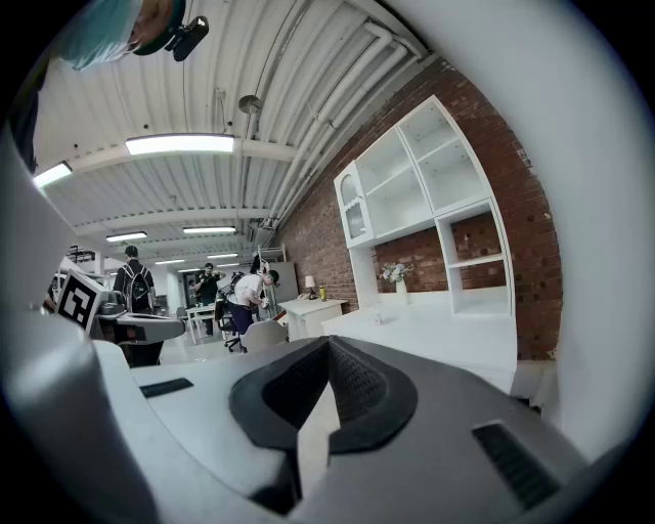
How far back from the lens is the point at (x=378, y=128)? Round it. 118 centimeters
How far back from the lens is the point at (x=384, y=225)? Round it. 108 centimeters
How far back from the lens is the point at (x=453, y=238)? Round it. 84 centimeters
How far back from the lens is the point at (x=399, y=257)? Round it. 121 centimeters
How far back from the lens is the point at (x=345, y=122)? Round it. 129 centimeters
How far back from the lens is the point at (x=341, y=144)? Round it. 161 centimeters
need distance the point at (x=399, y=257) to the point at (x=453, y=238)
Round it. 45 centimeters
